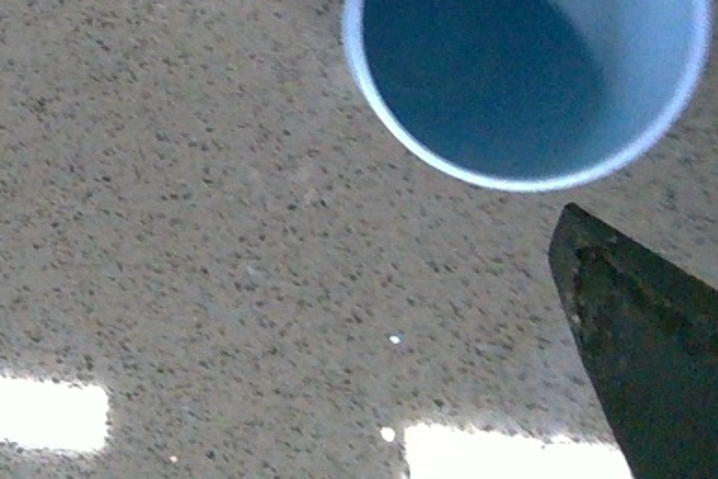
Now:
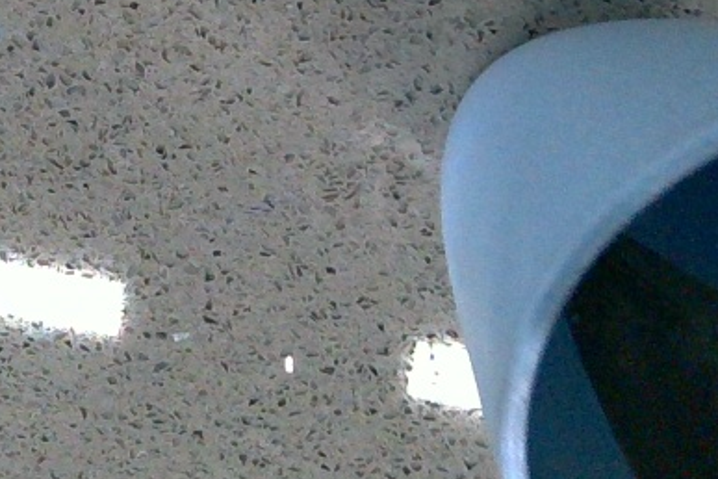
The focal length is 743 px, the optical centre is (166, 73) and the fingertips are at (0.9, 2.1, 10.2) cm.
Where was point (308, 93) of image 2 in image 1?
[262, 11]
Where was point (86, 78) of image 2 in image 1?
[114, 18]
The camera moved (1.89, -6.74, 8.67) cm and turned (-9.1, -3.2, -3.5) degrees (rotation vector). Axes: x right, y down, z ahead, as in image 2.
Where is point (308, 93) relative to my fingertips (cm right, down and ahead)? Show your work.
Match in image 1: (262, 11)
Lens distortion: small
Corrected for the turn = (262, 11) rotated by (9.1, 3.2, 3.5) degrees = (315, -104)
Disparity in y = -104 - 93 = -197 px
Pixels from centre = -104 - 73 = -177 px
Depth = (focal length * move down - pixels from centre * move ahead) / disparity = (743 * (-6.74) - (-177) * 8.67) / (-197) = (-5007.82 - (-1534.59)) / (-197) = -3473.23 / (-197) = 17.6 cm
Right of the camera = (x - centre x) * depth / focal length = (308 - 166) * 17.6 / 743 = 3.4 cm
Down from the camera = (y - centre y) * depth / focal length = (93 - 73) * 17.6 / 743 = 0.5 cm
Offset = (right, down, depth) - fingertips = (3.4, 0.5, 17.6) - (0.9, 2.1, 10.2) = (2.5, -1.6, 7.4) cm
Between the fingers? no
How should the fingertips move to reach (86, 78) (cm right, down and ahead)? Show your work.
Match in image 1: (114, 18)
Lens distortion: small
Corrected for the turn = (114, 18) rotated by (9.1, 3.2, 3.5) degrees = (162, -105)
Disparity in y = -105 - 78 = -183 px
Pixels from centre = -105 - 73 = -178 px
Depth = (focal length * move down - pixels from centre * move ahead) / disparity = (743 * (-6.74) - (-178) * 8.67) / (-183) = (-5007.82 - (-1543.26)) / (-183) = -3464.56 / (-183) = 18.9 cm
Right of the camera = (x - centre x) * depth / focal length = (86 - 166) * 18.9 / 743 = -2.0 cm
Down from the camera = (y - centre y) * depth / focal length = (78 - 73) * 18.9 / 743 = 0.1 cm
Offset = (right, down, depth) - fingertips = (-2.0, 0.1, 18.9) - (0.9, 2.1, 10.2) = (-2.9, -2.0, 8.7) cm
Between the fingers? no
